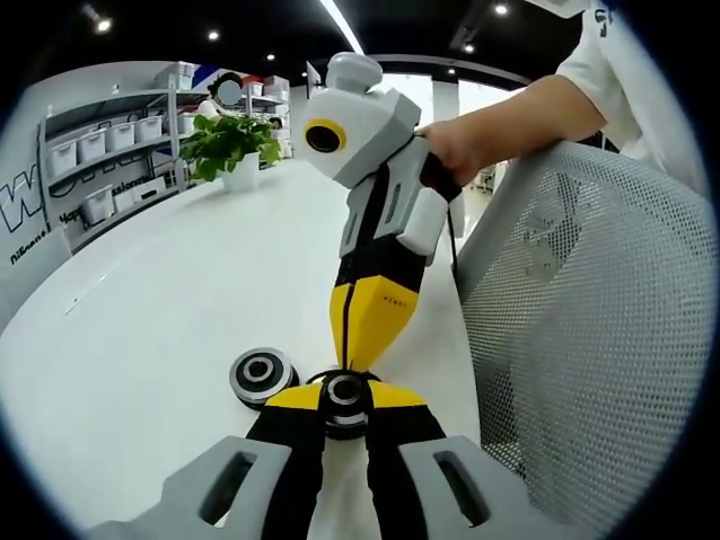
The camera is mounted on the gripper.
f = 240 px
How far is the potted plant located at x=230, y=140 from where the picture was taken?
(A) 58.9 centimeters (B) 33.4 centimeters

A

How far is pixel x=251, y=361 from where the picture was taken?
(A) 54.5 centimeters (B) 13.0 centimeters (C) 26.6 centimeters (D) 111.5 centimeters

B

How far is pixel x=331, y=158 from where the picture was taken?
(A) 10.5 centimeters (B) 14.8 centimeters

B

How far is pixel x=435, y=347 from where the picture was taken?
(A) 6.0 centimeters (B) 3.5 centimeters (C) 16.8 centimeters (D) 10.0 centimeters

C

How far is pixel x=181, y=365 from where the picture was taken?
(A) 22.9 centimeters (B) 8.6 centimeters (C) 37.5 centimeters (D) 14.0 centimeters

D

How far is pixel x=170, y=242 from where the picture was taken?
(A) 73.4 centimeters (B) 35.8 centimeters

B

